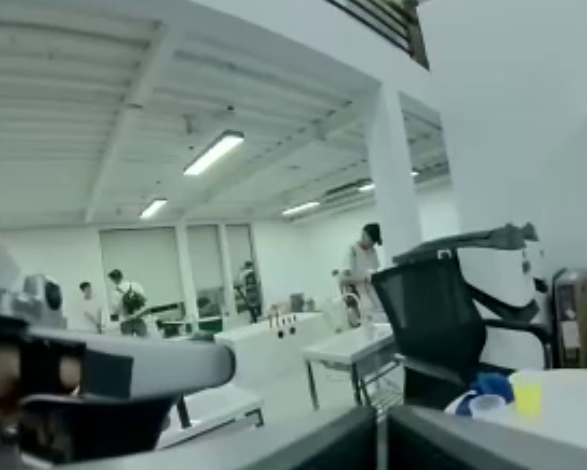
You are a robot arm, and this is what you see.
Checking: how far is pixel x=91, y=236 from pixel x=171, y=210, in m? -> The distance is about 1.44 m.
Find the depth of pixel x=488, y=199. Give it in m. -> Around 2.43 m.
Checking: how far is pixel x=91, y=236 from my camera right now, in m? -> Estimated at 5.37 m.
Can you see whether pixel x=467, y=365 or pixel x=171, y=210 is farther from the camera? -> Pixel x=171, y=210 is further away.
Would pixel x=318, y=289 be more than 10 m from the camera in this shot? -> nope
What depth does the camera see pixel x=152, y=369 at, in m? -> The depth is 0.15 m.
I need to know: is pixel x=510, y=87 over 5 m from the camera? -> nope
